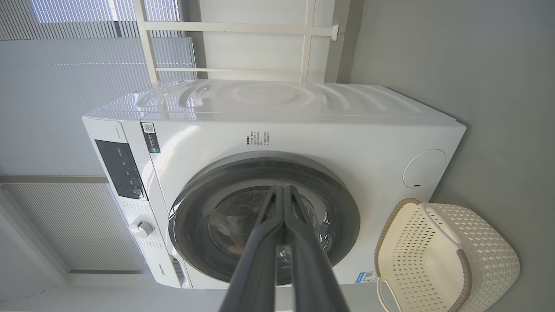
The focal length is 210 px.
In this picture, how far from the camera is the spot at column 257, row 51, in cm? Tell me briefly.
I'd estimate 102.3 cm.
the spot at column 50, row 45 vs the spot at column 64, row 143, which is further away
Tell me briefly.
It would be the spot at column 64, row 143.
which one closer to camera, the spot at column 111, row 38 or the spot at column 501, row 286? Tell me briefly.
The spot at column 501, row 286 is closer to the camera.
